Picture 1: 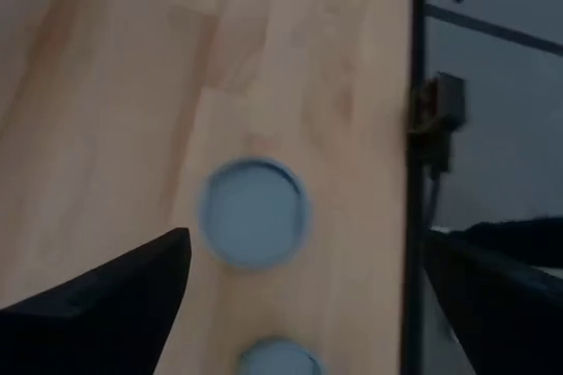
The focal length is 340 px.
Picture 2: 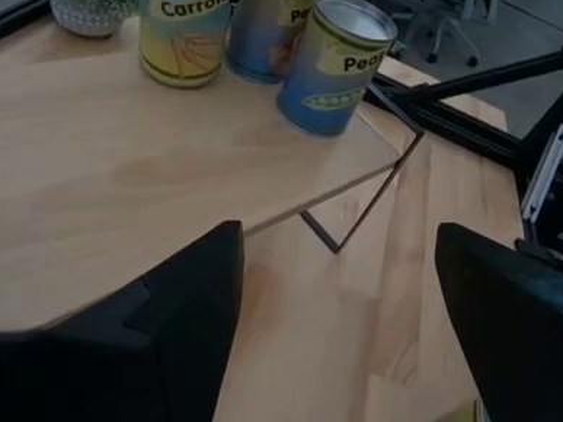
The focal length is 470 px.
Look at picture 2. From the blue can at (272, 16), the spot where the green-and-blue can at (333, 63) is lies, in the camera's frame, 4.8 centimeters right, 4.4 centimeters down and 2.9 centimeters back.
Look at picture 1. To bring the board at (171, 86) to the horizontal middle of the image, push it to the right.
